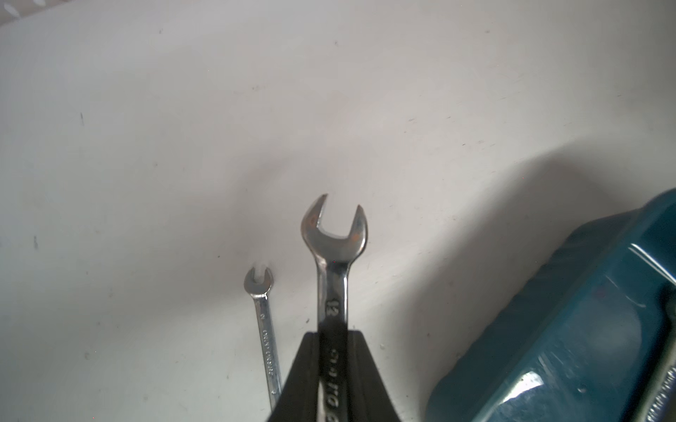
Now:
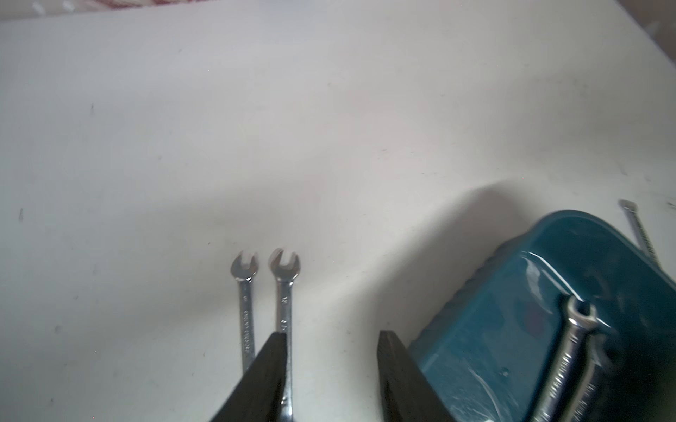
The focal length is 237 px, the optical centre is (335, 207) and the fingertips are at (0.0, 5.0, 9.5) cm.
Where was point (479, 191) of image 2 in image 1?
[538, 161]
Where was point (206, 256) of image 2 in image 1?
[218, 270]
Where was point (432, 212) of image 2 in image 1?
[476, 194]
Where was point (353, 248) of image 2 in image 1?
[381, 248]
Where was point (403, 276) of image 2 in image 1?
[444, 279]
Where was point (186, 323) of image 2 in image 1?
[205, 345]
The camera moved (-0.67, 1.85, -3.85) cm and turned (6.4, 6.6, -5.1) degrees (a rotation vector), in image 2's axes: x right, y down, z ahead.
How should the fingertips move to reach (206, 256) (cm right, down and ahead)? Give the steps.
In image 1: (218, 270)
Lens distortion: small
Corrected for the turn = (218, 270) rotated by (-6.4, -6.6, 5.1) degrees = (170, 292)
Shift in x = 170 − 206 = -36 px
Pixels from centre = 170 − 335 = -165 px
Depth = (focal length × move right − pixels from centre × move ahead) ÷ shift = (237 × (-0.67) − (-165) × (-3.85)) ÷ (-36) = (-158.79 − 635.25) ÷ (-36) = -794.04 ÷ (-36) = 22.1 cm
Right of the camera ≈ -12.0 cm
Down from the camera ≈ 4.3 cm
Offset = (right, down, depth) − fingertips = (-12.0, 4.3, 22.1) − (0.0, 5.0, 9.5) = (-12.0, -0.7, 12.6) cm
Between the fingers? no
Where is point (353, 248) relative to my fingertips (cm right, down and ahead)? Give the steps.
In image 1: (381, 248)
Lens distortion: small
Corrected for the turn = (381, 248) rotated by (-6.4, -6.6, 5.1) degrees = (349, 278)
Shift in y = 278 − 248 = 30 px
Pixels from centre = 278 − 207 = 71 px
Depth = (focal length × move down − pixels from centre × move ahead) ÷ shift = (237 × 1.85 − 71 × (-3.85)) ÷ 30 = (438.45 − (-273.35)) ÷ 30 = 711.8 ÷ 30 = 23.7 cm
Right of the camera ≈ 1.9 cm
Down from the camera ≈ 3.8 cm
Offset = (right, down, depth) − fingertips = (1.9, 3.8, 23.7) − (0.0, 5.0, 9.5) = (1.9, -1.2, 14.2) cm
Between the fingers? no
